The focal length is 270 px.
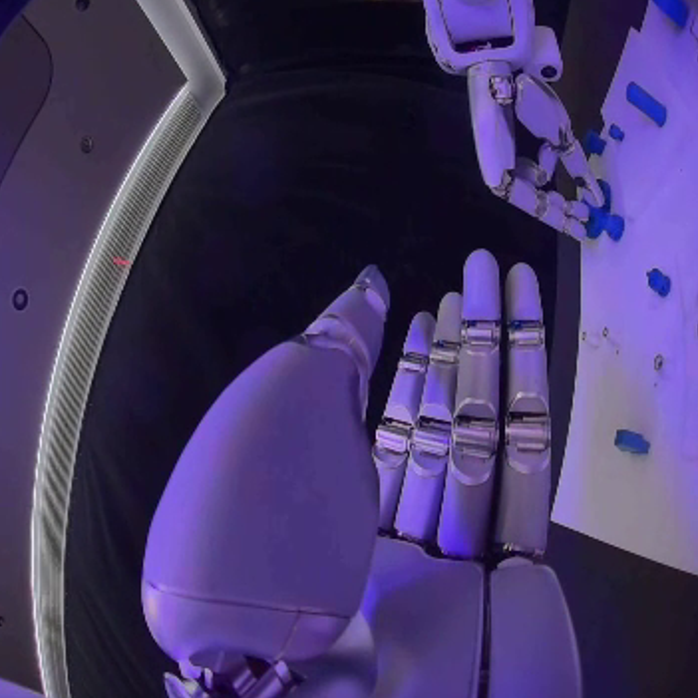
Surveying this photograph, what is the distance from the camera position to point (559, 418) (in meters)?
0.248

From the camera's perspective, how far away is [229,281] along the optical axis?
0.752m

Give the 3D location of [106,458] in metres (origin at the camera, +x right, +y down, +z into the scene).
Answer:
(-0.949, 0.323, 0.759)

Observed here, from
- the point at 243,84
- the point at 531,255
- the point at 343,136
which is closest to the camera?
the point at 531,255

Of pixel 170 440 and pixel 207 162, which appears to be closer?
pixel 170 440

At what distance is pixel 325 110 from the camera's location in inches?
33.22

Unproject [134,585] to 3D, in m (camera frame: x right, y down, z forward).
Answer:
(-0.699, 0.602, 0.564)

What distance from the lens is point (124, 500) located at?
2.239 feet

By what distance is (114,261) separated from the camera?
36.89 inches

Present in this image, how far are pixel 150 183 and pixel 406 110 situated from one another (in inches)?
46.18

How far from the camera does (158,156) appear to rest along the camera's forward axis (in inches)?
40.29

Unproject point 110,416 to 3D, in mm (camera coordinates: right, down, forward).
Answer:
(-950, 196, 806)

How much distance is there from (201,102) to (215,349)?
1.265 m

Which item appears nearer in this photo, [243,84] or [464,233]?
[464,233]

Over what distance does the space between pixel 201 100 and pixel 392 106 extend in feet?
3.700

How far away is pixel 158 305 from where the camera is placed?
2.815 feet

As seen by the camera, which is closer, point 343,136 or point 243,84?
point 343,136

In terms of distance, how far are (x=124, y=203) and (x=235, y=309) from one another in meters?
0.898

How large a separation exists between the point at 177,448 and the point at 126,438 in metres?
0.318

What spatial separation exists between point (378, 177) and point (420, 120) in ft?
0.770

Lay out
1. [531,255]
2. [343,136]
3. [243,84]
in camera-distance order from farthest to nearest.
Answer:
[243,84] > [343,136] > [531,255]

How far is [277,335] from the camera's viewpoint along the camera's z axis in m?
0.655

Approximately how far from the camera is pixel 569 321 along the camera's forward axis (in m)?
0.273
